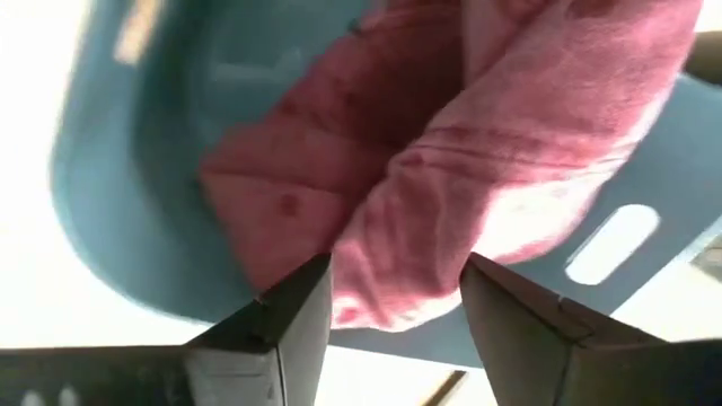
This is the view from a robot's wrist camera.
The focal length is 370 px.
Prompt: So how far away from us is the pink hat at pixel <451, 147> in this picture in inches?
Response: 4.3 in

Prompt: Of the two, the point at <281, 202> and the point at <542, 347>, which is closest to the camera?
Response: the point at <542, 347>

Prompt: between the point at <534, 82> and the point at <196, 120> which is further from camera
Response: the point at <196, 120>

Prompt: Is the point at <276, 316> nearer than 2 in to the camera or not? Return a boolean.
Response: false

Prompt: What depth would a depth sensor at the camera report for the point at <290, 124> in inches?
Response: 6.9 in

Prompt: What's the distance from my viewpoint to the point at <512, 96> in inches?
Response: 4.1 in

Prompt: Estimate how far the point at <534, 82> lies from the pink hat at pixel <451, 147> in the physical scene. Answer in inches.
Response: 1.1 in

